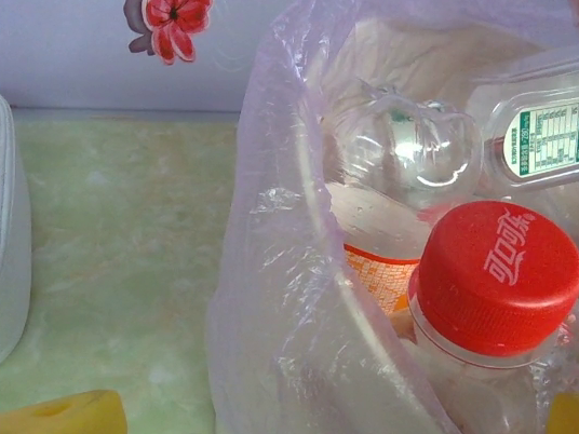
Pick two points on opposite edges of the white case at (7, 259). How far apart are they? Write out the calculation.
Actual size ~ 19.6 cm
Endpoints: (7, 105), (7, 355)
Apparent size = 355 - 105 = 250 px
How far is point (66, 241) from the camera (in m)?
0.385
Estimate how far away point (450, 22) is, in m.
0.204
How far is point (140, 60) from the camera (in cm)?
47.9
